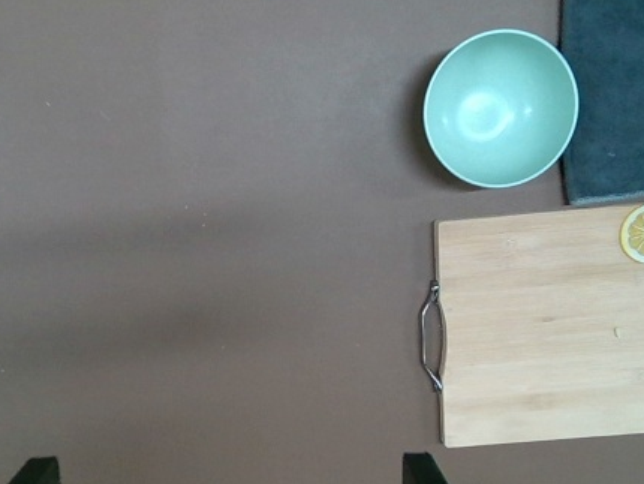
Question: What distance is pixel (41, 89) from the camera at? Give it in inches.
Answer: 20.9

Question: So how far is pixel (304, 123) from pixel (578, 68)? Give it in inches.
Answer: 10.2

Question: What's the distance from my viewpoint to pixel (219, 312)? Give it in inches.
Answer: 22.7

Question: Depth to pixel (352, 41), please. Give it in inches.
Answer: 21.5

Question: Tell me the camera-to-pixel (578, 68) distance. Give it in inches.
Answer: 22.1

